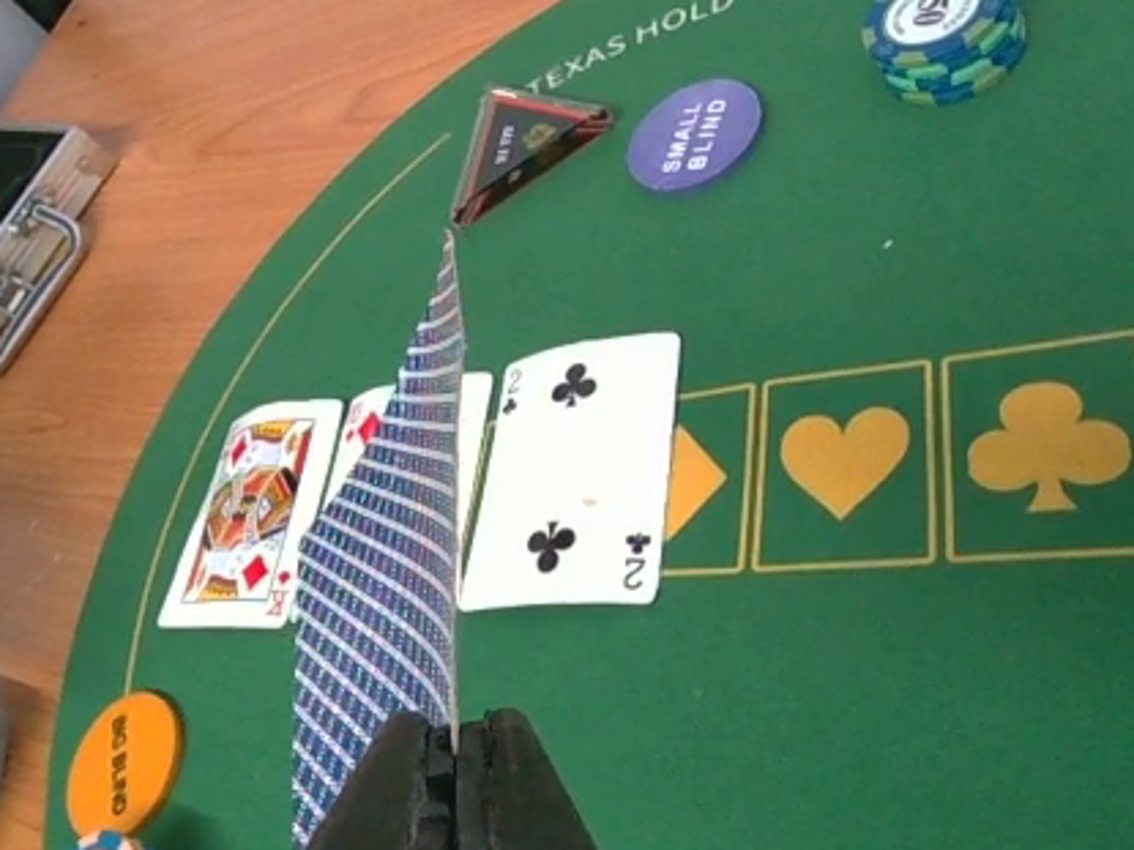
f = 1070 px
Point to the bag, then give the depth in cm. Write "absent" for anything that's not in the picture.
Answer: absent
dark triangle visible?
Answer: Yep.
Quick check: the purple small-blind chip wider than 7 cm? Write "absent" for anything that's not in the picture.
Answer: Nope.
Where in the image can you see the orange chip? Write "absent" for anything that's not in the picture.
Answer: 121,761
